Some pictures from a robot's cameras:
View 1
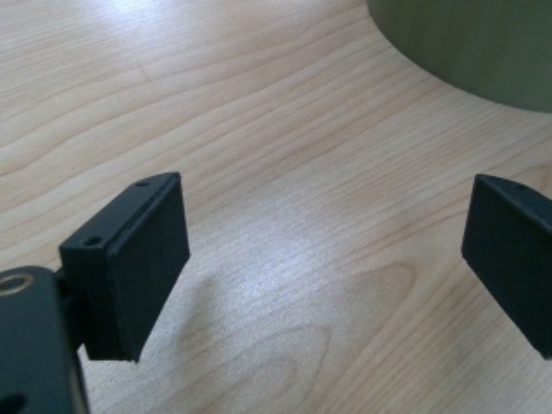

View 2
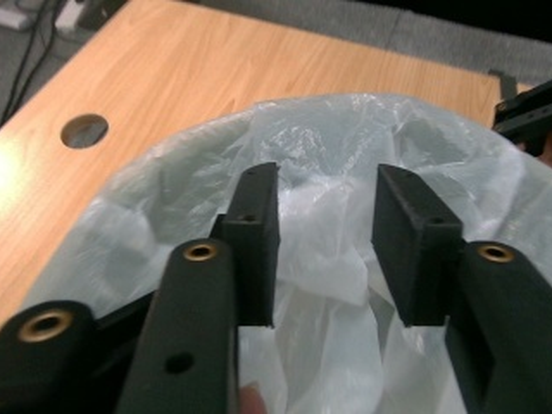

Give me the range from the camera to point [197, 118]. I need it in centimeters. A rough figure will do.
The distance between the lens and point [197, 118] is 42 centimeters.

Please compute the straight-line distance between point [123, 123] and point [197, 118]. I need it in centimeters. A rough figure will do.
The distance separating point [123, 123] and point [197, 118] is roughly 8 centimeters.

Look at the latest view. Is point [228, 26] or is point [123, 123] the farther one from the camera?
Looking at point [228, 26] and point [123, 123], the one further back is point [228, 26].

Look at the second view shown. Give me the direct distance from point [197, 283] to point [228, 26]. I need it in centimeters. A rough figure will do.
Straight-line distance, point [197, 283] to point [228, 26]: 50 centimeters.

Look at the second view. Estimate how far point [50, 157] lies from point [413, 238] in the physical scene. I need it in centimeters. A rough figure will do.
Measured point to point, point [413, 238] and point [50, 157] are 42 centimeters apart.

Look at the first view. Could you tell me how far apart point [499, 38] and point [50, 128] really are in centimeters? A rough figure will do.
The distance of point [499, 38] from point [50, 128] is about 18 centimeters.

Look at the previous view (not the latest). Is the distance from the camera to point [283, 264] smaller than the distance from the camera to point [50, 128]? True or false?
True.

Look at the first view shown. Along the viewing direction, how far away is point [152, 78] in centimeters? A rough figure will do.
The z-distance from the camera to point [152, 78] is 17 centimeters.

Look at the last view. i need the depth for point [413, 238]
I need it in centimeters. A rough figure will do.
Looking through the camera, point [413, 238] is about 8 centimeters away.

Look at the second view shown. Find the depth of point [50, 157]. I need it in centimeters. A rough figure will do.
Point [50, 157] sits 40 centimeters from the camera.

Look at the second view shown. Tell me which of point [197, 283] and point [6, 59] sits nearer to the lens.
Checking point [197, 283] against point [6, 59], the one with less depth is point [197, 283].

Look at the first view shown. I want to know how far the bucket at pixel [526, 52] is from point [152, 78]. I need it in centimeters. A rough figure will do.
The actual distance between the bucket at pixel [526, 52] and point [152, 78] is close to 16 centimeters.

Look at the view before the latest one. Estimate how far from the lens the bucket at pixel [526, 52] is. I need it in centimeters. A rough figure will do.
The bucket at pixel [526, 52] has a depth from the camera of 14 centimeters.

